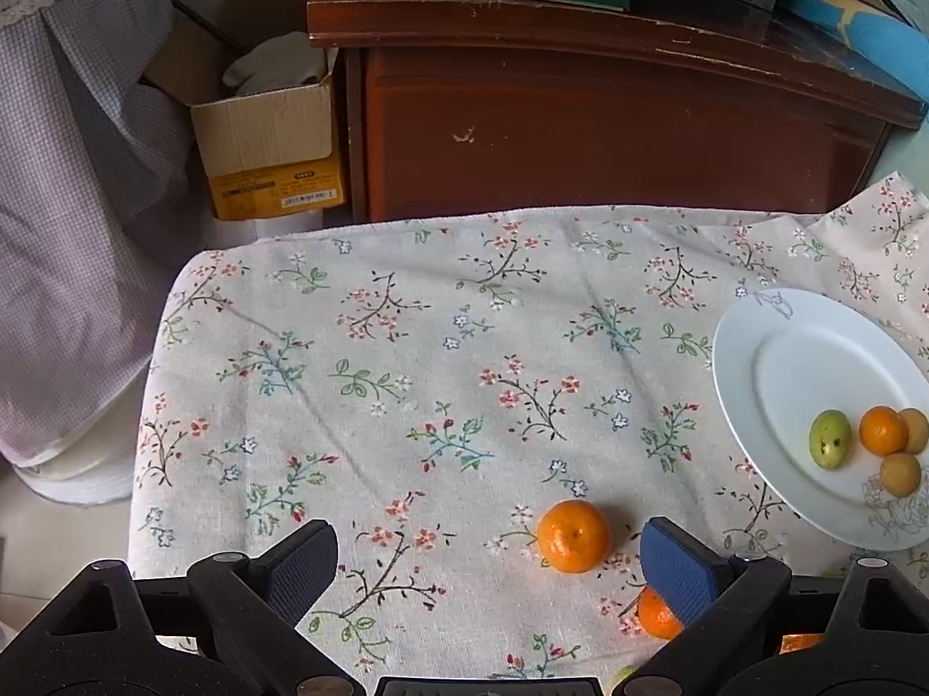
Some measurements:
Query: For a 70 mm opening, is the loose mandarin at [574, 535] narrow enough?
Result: Yes
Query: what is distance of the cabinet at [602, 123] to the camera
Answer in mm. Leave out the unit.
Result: 347
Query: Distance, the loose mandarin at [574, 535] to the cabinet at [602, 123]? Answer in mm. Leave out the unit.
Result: 274
